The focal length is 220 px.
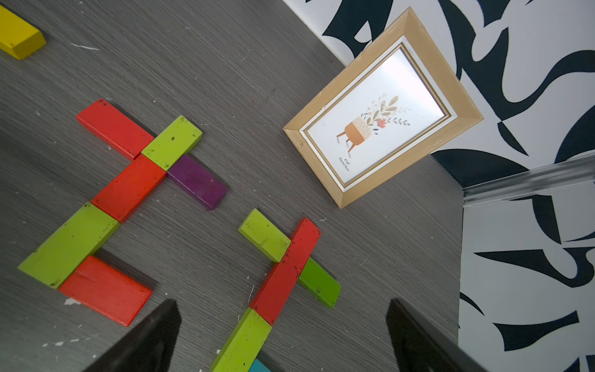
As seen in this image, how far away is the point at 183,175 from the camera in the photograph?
0.734 ft

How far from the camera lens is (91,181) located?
0.198 metres

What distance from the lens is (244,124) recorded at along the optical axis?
0.297 meters

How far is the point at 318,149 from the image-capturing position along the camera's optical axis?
0.315m

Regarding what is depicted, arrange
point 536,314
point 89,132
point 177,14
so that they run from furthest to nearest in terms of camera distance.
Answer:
point 536,314 > point 177,14 > point 89,132

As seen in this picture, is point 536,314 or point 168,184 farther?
point 536,314

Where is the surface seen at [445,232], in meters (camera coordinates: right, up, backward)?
(0.309, -0.090, -0.470)

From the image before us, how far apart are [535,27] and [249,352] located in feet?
1.884

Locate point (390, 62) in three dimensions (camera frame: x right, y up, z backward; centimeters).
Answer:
(10.9, 13.6, -26.0)

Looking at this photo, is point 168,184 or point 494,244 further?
point 494,244

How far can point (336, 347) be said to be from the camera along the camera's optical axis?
273 mm

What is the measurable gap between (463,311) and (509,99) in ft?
1.295

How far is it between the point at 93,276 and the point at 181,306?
3.00 inches

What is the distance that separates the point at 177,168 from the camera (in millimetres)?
223

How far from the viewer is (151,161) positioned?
212 millimetres

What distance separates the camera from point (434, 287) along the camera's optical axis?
1.315 ft

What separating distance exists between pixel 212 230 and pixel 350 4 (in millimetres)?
442
